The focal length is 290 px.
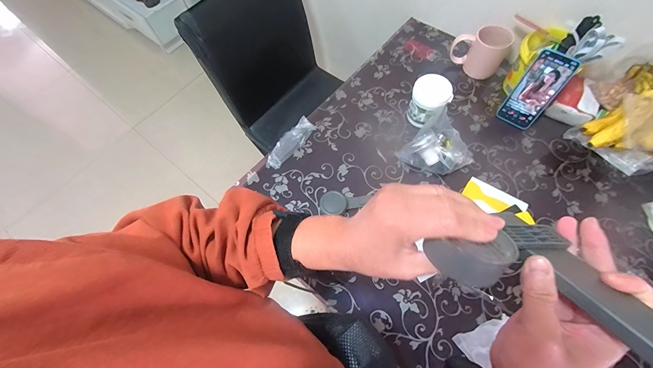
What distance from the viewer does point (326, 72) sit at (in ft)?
4.060

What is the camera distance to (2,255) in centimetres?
16.9

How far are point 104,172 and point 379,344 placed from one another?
2.139 meters

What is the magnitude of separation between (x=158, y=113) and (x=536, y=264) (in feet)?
6.756

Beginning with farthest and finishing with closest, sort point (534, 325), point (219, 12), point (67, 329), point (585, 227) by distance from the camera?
point (219, 12) → point (585, 227) → point (534, 325) → point (67, 329)

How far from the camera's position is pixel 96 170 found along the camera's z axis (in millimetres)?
1847

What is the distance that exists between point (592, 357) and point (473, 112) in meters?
0.654

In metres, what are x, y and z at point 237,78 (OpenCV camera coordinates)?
(-0.304, -0.359, 0.980)

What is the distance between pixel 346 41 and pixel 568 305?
1168 mm

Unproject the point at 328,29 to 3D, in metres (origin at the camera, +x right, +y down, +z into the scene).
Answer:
(0.009, -0.628, 1.171)

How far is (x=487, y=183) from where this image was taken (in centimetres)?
65.0

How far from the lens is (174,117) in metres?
1.861

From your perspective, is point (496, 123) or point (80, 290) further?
point (496, 123)

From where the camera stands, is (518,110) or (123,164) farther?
(123,164)

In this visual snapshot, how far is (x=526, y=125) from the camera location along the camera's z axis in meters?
0.689

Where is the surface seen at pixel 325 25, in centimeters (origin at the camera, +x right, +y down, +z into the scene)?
(-0.5, -64.2, 116.4)

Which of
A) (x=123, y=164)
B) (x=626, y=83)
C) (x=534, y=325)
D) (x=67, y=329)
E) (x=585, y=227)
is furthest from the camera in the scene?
(x=123, y=164)

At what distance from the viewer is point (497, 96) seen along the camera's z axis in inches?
29.57

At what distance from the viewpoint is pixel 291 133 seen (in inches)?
28.58

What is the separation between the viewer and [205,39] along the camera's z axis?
2.719ft

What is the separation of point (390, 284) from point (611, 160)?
57.4cm

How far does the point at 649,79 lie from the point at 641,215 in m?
0.279

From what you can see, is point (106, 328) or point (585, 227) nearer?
point (106, 328)
